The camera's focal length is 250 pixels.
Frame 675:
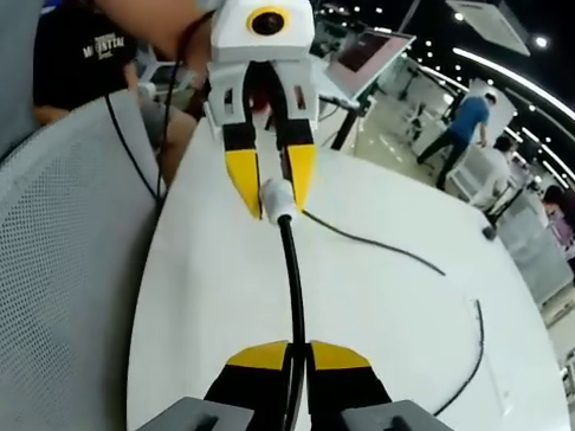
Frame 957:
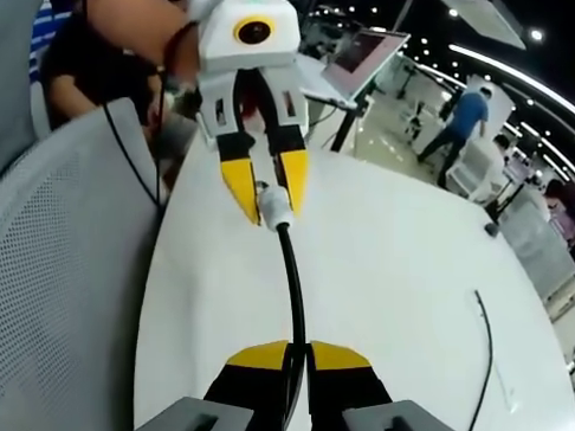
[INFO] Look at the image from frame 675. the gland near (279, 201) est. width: 0.8 inches
